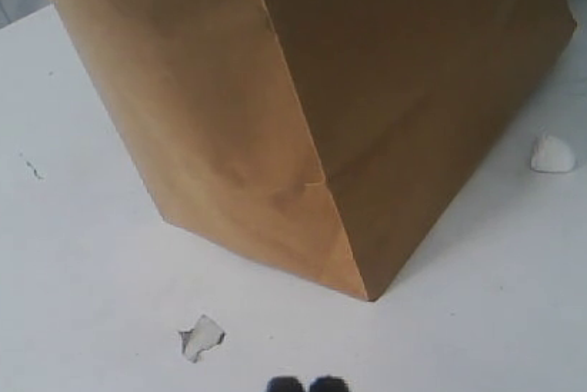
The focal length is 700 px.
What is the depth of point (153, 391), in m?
0.301
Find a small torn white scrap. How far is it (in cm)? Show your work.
Position in the image: (207, 334)
Edge pixels: (182, 351), (217, 324)
Apparent span = √((217 - 182)² + (351 - 324)²) = 44 px
Actual span ≈ 2.0 cm
Distance = focal length × actual span / apparent span = 700 × 2.0 / 44 = 31.8 cm
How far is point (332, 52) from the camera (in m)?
0.242
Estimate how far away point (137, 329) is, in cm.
33.0
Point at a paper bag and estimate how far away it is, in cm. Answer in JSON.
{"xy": [306, 86], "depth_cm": 23.7}
